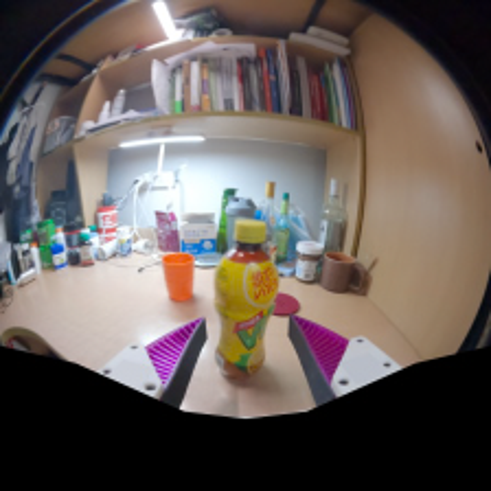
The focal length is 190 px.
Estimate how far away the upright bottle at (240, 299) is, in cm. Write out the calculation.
Actual size ≈ 5.8 cm
Opposite edges: (215, 299), (275, 299)
Apparent size = 275 - 215 = 60 px
Distance from the camera = focal length · actual size / apparent size = 190 · 5.8 / 60 = 18.4 cm
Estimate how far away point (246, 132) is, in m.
0.587
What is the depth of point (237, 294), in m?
0.171
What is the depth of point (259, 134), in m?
0.601
